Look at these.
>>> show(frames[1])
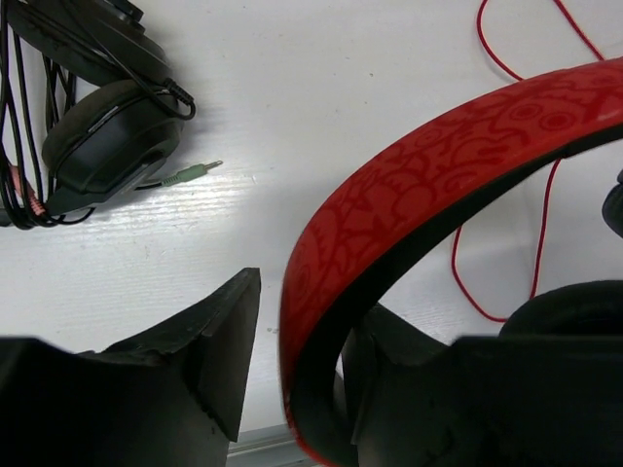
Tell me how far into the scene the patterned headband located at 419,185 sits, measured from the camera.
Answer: about 7.6 centimeters
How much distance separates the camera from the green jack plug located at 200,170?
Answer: about 28.9 centimeters
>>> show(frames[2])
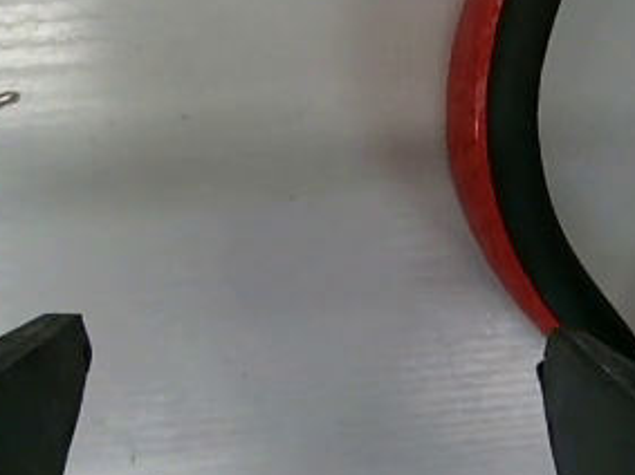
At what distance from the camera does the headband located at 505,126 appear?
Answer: about 18.4 centimeters
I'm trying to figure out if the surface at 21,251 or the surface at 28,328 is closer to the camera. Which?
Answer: the surface at 28,328
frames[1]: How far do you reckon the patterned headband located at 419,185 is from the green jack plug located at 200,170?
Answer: about 24.1 centimeters
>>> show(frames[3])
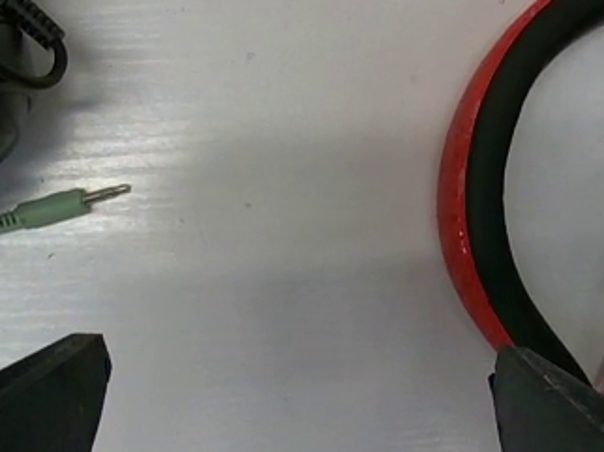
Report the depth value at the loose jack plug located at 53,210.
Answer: about 23.1 centimeters
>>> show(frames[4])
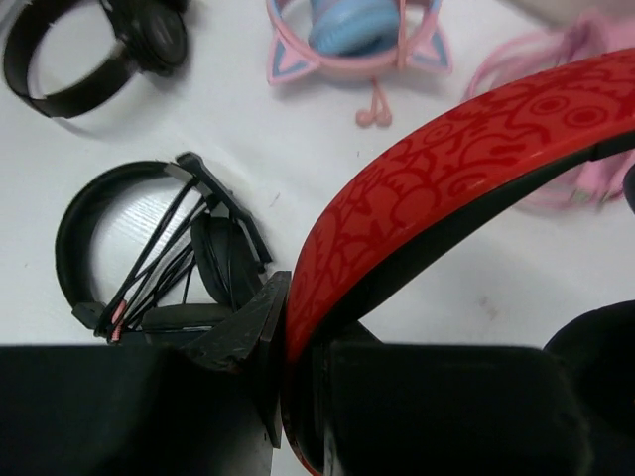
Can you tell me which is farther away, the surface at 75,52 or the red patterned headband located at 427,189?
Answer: the surface at 75,52
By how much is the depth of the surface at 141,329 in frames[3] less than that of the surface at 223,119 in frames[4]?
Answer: 14.5 centimeters
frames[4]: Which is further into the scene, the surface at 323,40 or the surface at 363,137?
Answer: the surface at 363,137
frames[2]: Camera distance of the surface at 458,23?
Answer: about 21.7 centimeters
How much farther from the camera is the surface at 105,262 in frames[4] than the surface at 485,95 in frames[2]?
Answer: 17.7 centimeters
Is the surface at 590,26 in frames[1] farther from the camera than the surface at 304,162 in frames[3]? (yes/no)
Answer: yes
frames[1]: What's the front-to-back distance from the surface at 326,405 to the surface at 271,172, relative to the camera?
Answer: about 20.2 centimeters
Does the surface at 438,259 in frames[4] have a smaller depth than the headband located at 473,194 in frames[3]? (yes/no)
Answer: no
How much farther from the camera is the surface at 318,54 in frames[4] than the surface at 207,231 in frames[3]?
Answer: 11.0 centimeters
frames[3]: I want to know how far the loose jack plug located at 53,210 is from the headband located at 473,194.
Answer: about 12.8 centimeters
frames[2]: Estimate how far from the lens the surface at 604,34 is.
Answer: about 22.6 centimeters
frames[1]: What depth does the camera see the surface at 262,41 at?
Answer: about 29.3 centimeters
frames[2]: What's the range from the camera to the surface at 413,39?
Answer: about 21.7 centimeters
